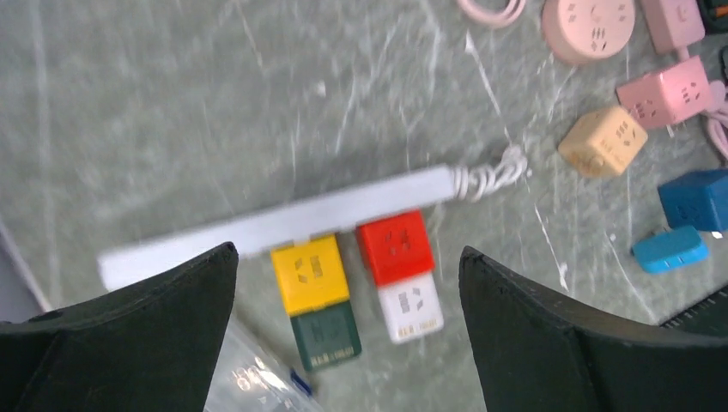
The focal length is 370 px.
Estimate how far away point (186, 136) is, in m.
0.367
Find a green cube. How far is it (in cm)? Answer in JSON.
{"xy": [324, 328], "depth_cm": 33.8}
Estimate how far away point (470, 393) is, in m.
0.432
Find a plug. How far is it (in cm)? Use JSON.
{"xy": [600, 146], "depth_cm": 38.9}
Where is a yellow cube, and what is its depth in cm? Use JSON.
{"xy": [306, 263], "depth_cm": 32.8}
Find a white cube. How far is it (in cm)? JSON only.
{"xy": [408, 296], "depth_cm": 35.3}
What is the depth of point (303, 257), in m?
0.328
